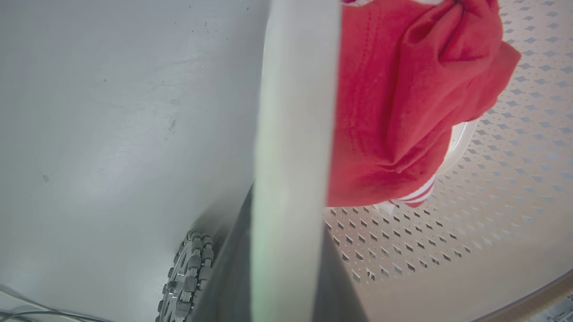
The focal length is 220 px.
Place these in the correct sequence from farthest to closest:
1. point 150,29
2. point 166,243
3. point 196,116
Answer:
1. point 166,243
2. point 196,116
3. point 150,29

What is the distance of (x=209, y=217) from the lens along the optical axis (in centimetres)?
45.2

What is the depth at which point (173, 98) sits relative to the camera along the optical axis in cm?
34.1

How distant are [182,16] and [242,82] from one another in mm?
119

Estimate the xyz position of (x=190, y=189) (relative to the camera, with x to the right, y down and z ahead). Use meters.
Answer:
(-0.183, 0.069, 0.415)

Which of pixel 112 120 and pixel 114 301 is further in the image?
pixel 114 301

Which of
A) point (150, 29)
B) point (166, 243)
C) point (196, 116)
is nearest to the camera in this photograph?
point (150, 29)

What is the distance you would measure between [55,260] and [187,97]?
0.419 m

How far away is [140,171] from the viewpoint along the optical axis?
37.5cm

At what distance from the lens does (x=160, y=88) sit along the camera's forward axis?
0.332m

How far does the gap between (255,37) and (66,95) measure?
0.290 meters

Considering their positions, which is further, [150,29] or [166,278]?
[166,278]

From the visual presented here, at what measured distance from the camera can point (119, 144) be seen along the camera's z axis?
349 millimetres

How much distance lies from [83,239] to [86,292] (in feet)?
0.489

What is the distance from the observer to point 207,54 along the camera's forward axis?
32.8cm

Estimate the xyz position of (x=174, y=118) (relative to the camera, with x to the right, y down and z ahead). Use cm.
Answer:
(-18.1, -5.6, 35.4)

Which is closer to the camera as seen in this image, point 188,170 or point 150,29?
point 150,29

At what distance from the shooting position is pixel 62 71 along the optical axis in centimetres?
29.3

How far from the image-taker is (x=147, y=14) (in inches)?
11.43

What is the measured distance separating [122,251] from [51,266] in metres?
0.137

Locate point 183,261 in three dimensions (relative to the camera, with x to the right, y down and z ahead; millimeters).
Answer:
(-194, 203, 407)

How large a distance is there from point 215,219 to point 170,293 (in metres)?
0.145

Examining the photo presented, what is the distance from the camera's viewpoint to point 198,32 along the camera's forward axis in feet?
1.033
